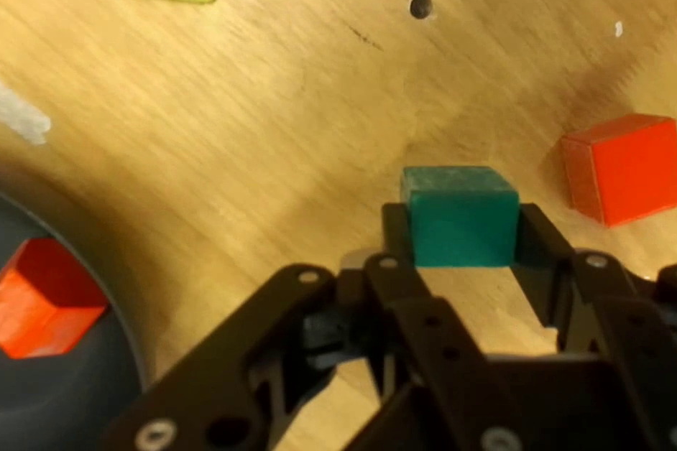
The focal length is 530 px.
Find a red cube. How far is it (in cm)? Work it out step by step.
Pixel: (43, 300)
Edges: (1, 270), (80, 339)
Size in pixels = √((80 - 1)² + (339 - 270)²) = 105 px
Actual size ≈ 3.9 cm
Depth = focal length · actual size / size in pixels = 530 · 3.9 / 105 = 19.7 cm
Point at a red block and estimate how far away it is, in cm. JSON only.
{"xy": [634, 173], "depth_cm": 20.5}
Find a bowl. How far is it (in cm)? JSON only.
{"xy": [21, 401], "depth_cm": 22.8}
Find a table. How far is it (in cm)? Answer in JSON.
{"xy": [257, 114], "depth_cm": 21.7}
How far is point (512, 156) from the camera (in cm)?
23.5
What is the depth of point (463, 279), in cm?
24.6
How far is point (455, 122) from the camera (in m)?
0.228
